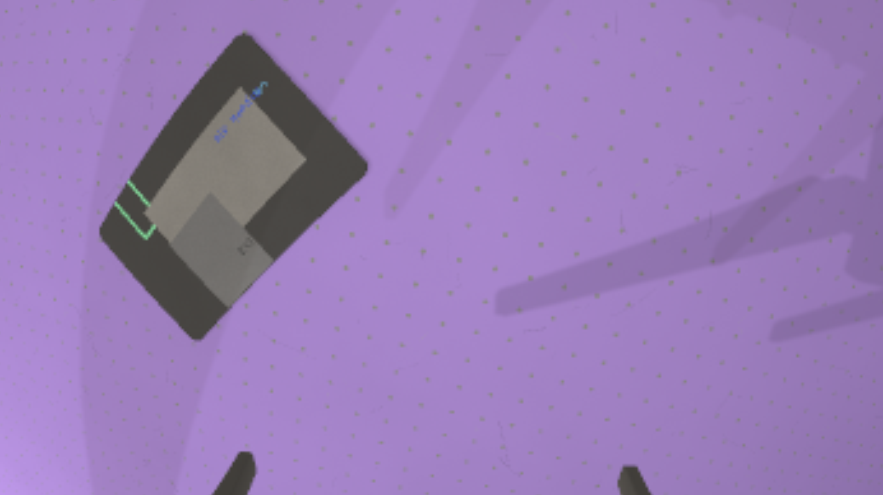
> For a straight-on approach to the card at (228, 187), what lateral and vertical repositioning does the gripper need first, in millimetres? Format: JSON Use signs: + is left and up.
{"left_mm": 60, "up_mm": 58}
> Relative to the gripper, is the spot at (343, 488) on the left? Format: JSON
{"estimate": true}
> For the hand to aim right at the spot at (455, 110), up or down according to its camera? Format: JSON
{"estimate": "up"}
> How far does the arm still need to advance before the fingertips are even with the card at (228, 187), in millimetres? Format: JSON
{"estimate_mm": 48}
